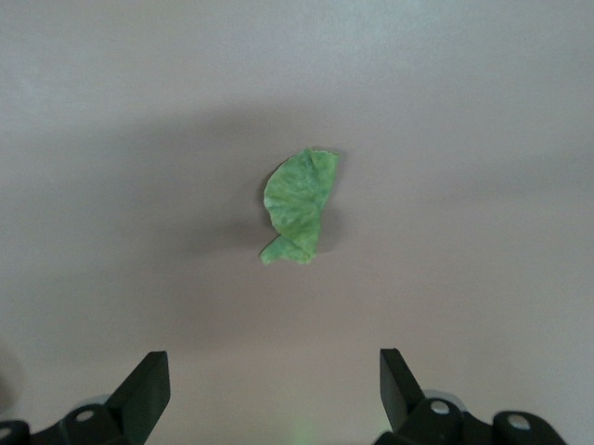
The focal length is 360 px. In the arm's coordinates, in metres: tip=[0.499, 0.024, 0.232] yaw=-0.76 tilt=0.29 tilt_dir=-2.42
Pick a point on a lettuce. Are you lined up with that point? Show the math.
Lettuce: pixel (299, 206)
Spot straight below the gripper: (291, 195)
Error right in the image ≈ 0.008 m
Error up in the image ≈ -0.011 m
Image right, in the arm's axes = (cos(yaw), sin(yaw)) = (cos(-0.76), sin(-0.76)) = (0.725, -0.689)
Image up, in the arm's axes = (-sin(yaw), cos(yaw)) = (0.689, 0.725)
Move = error right × image right + error up × image up = 0.008 × (0.725, -0.689) + (-0.011) × (0.689, 0.725) = (-0.002, -0.013) m
New position = tip + move = (0.499, 0.024) + (-0.002, -0.013) = (0.497, 0.011) m
Length of the move = √((-0.002)² + (-0.013)²) = 0.013 m
Lined up (within 0.02 m)? 0.013 < 0.02, so yes
